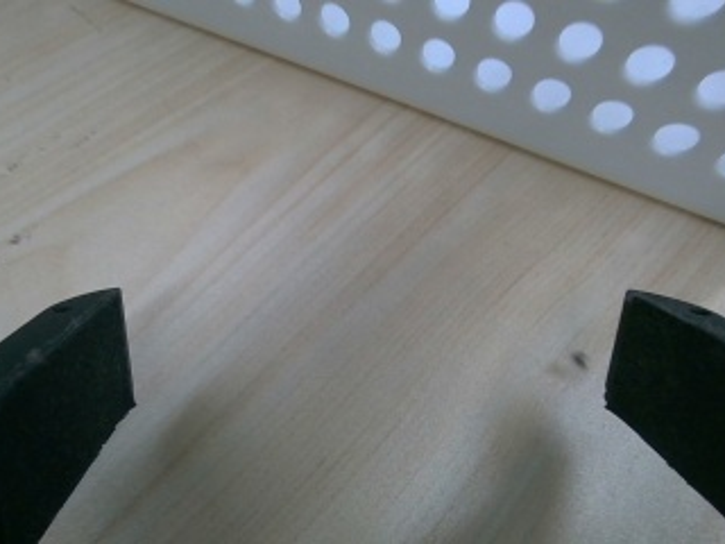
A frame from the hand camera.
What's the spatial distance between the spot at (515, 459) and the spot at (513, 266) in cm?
4.7 cm

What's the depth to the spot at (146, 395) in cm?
10.8 cm

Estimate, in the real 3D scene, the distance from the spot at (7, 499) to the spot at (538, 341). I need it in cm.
10.7 cm

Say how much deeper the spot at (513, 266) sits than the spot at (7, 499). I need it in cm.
7.9 cm

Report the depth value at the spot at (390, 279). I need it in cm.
12.5 cm

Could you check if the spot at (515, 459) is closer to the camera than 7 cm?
No

